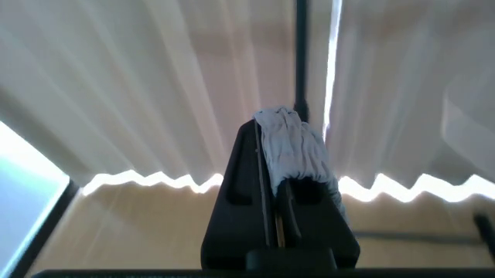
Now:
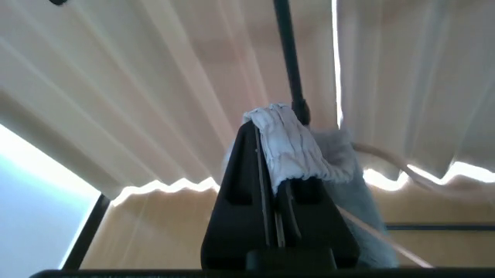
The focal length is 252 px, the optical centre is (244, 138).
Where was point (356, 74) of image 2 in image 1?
[347, 85]
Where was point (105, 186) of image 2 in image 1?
[76, 172]
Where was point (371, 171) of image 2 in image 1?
[347, 179]
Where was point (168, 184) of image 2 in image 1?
[144, 176]
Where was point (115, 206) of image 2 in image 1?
[85, 195]
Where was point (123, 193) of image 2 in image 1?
[94, 180]
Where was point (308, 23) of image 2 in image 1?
[308, 30]
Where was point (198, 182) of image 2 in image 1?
[175, 178]
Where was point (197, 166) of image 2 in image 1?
[176, 162]
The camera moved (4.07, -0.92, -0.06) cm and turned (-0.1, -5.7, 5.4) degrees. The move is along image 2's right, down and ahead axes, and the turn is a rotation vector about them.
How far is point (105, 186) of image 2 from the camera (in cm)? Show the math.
Match in image 1: (76, 172)
Lens distortion: small
With the camera's turn undone = (76, 172) rotated by (0.1, 5.7, -5.4) degrees = (114, 183)
Parallax in x = 114 - 105 = 9 px, too small to triangulate
Depth ≈ 142.3 cm
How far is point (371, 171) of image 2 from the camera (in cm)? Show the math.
Match in image 1: (347, 179)
Lens distortion: small
With the camera's turn undone = (347, 179) rotated by (0.1, 5.7, -5.4) degrees = (381, 169)
Parallax in x = 381 - 371 = 10 px
Pixels from centre = 381 - 244 = 137 px
Depth = (focal length · move right - pixels from centre · move ahead) / parallax = (252 · 4.07 - 137 · (-0.06)) / 10 = (1025.64 - (-8.22)) / 10 = 1033.86 / 10 = 103.4 cm
